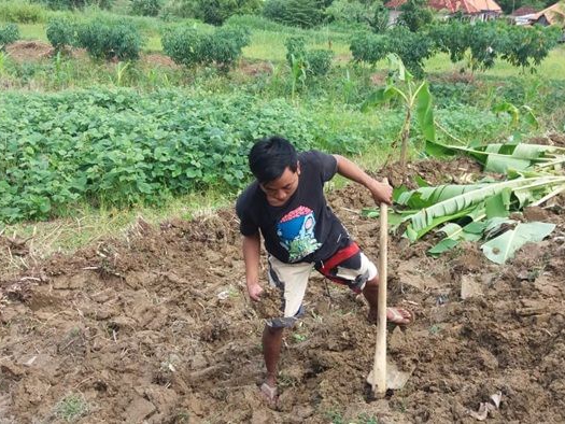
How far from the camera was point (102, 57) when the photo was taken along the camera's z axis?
16.1m

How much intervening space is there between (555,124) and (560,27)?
4.89 metres

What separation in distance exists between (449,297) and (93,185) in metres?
3.42

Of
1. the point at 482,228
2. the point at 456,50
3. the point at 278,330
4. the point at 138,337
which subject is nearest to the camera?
the point at 278,330

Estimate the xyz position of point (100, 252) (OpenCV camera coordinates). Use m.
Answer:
(-1.30, 0.29, 4.98)

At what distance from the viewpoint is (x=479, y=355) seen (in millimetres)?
3361

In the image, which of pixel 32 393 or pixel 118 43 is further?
pixel 118 43

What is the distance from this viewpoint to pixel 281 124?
291 inches

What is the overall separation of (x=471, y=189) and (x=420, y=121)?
0.82m

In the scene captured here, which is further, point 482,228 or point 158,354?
point 482,228

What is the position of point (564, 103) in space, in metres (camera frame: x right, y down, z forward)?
(5.10, -1.96, 12.44)

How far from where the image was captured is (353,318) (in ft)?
13.0

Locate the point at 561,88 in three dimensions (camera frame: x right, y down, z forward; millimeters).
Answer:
(5602, -2477, 13815)

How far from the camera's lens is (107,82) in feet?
45.0

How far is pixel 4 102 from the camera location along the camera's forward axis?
27.9ft

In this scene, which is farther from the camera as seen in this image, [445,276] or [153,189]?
[153,189]

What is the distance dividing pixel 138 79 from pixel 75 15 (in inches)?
574

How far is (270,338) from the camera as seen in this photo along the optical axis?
3.38 metres

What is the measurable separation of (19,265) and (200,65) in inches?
430

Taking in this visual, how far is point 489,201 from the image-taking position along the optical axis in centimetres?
517

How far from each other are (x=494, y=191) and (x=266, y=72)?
427 inches

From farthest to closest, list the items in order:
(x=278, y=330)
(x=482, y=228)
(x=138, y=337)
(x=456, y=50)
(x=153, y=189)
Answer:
(x=456, y=50) > (x=153, y=189) > (x=482, y=228) > (x=138, y=337) > (x=278, y=330)

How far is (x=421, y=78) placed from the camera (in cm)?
1466
